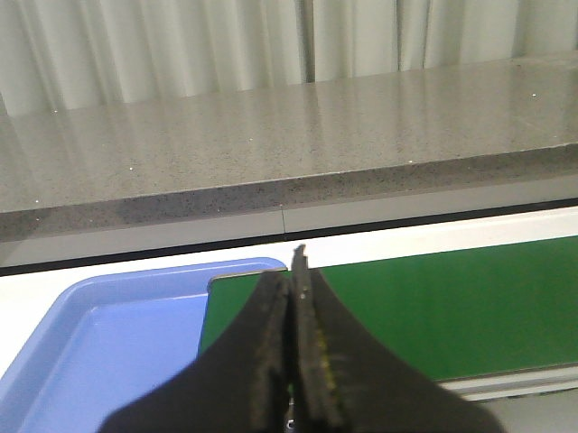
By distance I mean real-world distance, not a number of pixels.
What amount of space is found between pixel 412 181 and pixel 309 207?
13.4cm

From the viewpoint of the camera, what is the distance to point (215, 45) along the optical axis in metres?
0.98

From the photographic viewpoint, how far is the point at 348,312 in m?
0.09

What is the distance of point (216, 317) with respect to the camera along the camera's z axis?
36.9 centimetres

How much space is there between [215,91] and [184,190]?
52.2 centimetres

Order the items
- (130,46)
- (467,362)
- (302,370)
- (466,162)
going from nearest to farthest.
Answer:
(302,370) < (467,362) < (466,162) < (130,46)

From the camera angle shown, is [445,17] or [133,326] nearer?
[133,326]

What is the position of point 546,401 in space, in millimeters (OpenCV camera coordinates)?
(187, 148, 327)

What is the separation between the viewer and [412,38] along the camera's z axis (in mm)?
990

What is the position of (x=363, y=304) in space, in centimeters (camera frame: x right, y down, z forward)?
(6.1, 8.8, 37.0)

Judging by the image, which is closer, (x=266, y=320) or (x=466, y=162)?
(x=266, y=320)

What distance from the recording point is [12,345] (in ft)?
1.49

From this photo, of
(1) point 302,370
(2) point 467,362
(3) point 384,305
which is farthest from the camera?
(3) point 384,305

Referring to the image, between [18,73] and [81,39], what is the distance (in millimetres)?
161

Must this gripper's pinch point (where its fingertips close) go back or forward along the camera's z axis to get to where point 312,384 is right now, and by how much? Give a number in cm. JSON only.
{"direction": "back", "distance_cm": 5.2}

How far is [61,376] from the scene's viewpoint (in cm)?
41.6

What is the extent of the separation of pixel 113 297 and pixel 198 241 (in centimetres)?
13.0

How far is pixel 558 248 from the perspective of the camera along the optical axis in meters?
0.41

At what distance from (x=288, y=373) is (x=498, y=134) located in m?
0.60

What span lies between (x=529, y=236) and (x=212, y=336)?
42.2 centimetres

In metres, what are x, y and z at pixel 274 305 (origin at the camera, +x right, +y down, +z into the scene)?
(-0.003, 0.022, 0.091)

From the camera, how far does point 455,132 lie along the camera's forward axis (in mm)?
640

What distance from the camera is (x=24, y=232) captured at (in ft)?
1.85

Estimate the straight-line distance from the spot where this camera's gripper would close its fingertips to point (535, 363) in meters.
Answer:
0.26

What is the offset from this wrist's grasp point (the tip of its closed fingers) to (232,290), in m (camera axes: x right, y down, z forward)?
(-0.050, 0.049, 0.282)

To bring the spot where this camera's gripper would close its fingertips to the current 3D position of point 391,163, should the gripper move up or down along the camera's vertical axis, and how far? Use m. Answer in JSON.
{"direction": "up", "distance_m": 0.077}

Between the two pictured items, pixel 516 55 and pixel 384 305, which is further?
pixel 516 55
